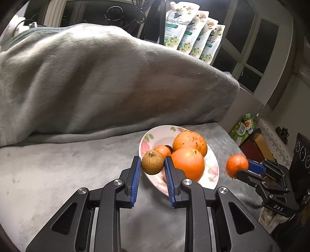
Q: For this image, is pixel 125,176 less than 0.041 m away from the camera? True or false?
A: False.
Q: How far does the floral plate at 149,136 sit from pixel 216,64 (m)? Number only.
A: 1.515
Q: How far does pixel 125,176 sit from pixel 81,173 (m)? Number only.
A: 0.131
Q: Kindly provide the distance between the small round brown fruit at 152,163 and pixel 59,80. (Unit: m) Number only.
A: 0.172
Q: The small round brown fruit at 152,163 is how far from the camera (m)? Number only.
A: 0.125
Q: what is distance of the floral plate at 149,136 to the camera
(Unit: m) Number only.
A: 0.243
Q: Give the depth of pixel 216,64 relative to the camera. (Unit: m) Number only.
A: 1.205
